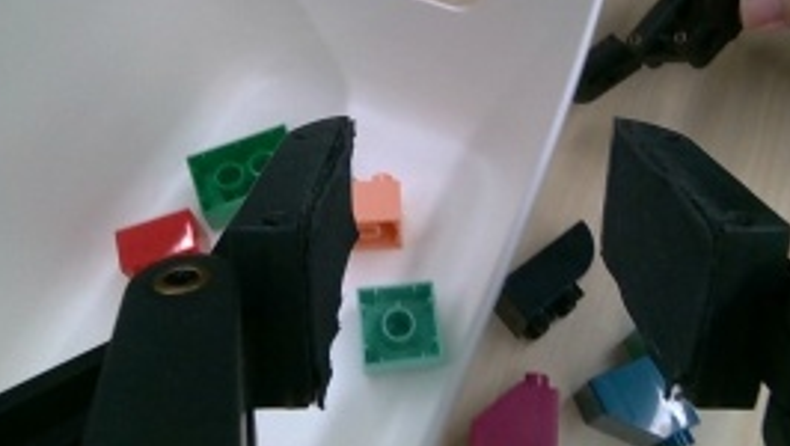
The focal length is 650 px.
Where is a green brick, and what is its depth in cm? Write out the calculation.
Pixel: (393, 307)
Endpoints: (397, 288), (405, 367)
Size in pixels = √((405 − 397)² + (367 − 288)²) = 79 px
Real size ≈ 3.2 cm
Distance = focal length × real size ÷ size in pixels = 650 × 3.2 ÷ 79 = 26.3 cm
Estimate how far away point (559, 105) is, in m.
0.165
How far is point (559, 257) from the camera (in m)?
0.268
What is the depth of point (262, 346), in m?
0.076
